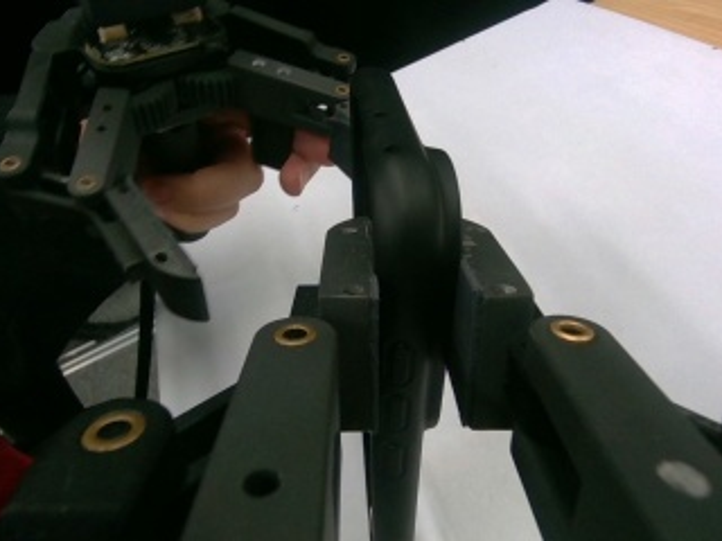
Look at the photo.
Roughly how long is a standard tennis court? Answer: A standard tennis court is about 23.8 metres (78 feet) long.
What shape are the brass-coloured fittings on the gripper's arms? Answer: They are round, like small rings.
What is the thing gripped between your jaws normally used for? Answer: It looks like a phone case, which is normally used to protect a phone from knocks and scratches.
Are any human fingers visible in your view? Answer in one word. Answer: Yes
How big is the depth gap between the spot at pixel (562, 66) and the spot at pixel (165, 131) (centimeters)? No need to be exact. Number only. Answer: 24
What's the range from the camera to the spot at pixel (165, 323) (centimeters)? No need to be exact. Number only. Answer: 36
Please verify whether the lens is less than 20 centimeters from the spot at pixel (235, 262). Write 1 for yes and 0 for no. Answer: 0
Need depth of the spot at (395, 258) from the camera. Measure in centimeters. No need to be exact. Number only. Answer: 8
